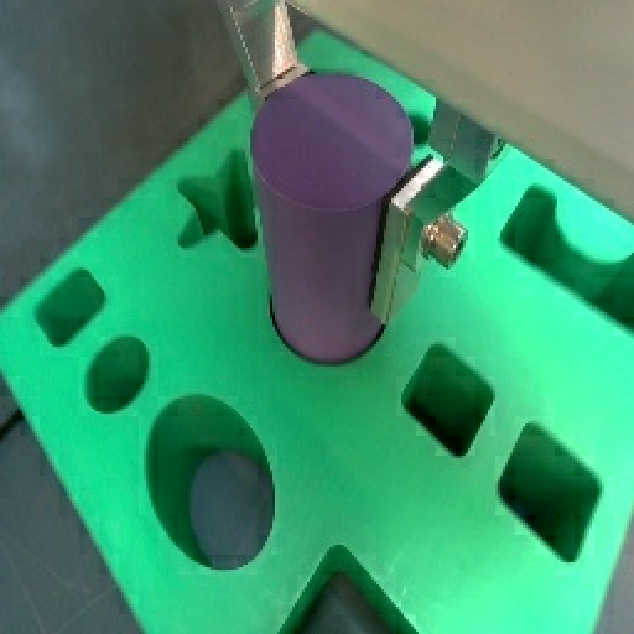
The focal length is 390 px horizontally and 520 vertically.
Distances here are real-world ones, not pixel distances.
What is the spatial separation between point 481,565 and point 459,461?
0.082ft

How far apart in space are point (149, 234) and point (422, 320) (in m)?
0.131

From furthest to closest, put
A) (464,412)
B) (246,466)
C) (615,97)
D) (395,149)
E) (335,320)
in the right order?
1. (246,466)
2. (464,412)
3. (335,320)
4. (395,149)
5. (615,97)

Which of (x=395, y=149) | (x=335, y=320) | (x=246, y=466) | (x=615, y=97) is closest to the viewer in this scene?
(x=615, y=97)

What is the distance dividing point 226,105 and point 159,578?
9.20 inches

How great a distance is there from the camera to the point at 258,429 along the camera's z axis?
14.3 centimetres

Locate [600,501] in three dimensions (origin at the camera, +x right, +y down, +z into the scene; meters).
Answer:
(0.095, 0.045, 0.126)

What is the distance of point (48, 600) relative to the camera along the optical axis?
16.8 centimetres

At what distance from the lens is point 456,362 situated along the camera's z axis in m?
0.152

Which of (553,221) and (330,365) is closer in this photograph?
(330,365)

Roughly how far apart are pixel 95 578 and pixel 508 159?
0.246 m

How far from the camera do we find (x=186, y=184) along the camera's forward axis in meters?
0.205

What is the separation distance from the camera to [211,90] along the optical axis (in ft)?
0.873

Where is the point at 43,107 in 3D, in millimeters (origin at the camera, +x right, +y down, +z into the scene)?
(-143, -86, 206)

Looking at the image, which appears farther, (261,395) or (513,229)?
(513,229)

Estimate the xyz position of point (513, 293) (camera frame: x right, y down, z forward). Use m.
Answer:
(0.085, -0.008, 0.161)

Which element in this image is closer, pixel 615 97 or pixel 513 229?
pixel 615 97

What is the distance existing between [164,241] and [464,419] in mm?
150

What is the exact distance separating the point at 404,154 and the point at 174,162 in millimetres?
142

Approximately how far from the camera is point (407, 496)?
130 mm

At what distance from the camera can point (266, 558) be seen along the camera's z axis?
0.409 ft

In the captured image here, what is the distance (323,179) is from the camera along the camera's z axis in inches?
4.23

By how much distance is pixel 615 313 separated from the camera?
0.185 meters
